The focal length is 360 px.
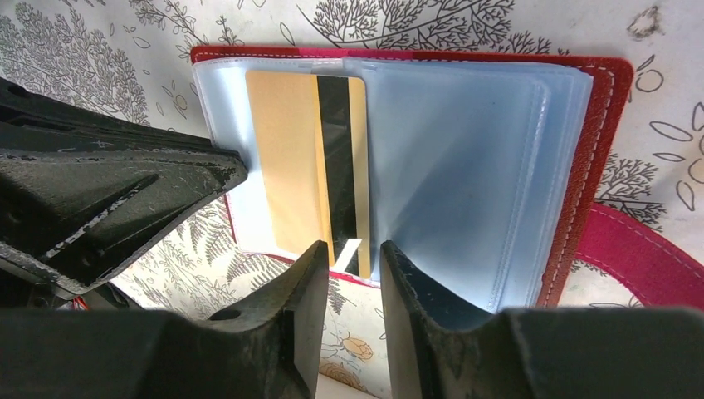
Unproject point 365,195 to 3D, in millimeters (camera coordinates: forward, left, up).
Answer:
(139, -4, 3)

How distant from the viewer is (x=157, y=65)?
0.173m

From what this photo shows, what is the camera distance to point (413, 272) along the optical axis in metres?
0.104

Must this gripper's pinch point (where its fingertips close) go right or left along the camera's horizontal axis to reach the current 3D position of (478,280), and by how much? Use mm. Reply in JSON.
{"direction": "right", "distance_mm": 46}

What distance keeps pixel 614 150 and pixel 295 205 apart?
11.6 centimetres

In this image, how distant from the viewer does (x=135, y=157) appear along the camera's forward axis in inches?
5.20

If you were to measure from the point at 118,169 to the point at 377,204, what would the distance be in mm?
98

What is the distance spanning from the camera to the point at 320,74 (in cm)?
12.5

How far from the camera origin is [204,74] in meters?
0.146

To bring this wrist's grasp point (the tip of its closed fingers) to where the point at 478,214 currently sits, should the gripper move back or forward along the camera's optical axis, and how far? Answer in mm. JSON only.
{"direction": "back", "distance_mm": 29}

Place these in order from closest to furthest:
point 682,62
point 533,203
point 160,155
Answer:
point 682,62
point 533,203
point 160,155

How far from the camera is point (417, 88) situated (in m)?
0.113

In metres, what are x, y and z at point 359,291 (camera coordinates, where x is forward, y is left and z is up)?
(0.181, -0.002, -0.044)

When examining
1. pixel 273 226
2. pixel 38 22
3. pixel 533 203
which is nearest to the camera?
pixel 533 203

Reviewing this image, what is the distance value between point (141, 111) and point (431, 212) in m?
0.168

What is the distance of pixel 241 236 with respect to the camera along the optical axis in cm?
18.6

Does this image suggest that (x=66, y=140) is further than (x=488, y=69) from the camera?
Yes

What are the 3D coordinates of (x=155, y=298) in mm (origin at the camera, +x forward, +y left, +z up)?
(312, 175, -82)

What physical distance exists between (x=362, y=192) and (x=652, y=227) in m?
0.093

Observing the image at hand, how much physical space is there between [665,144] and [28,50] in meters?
0.322

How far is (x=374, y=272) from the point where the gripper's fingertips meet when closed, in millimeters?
17

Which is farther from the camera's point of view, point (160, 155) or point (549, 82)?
point (160, 155)

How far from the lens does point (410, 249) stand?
5.59 inches

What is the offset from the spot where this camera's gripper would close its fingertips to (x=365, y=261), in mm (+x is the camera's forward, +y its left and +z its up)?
(7, -5, -7)

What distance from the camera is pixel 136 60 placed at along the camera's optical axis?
178mm

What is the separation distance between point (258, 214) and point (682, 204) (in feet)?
0.513

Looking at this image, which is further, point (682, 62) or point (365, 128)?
point (365, 128)
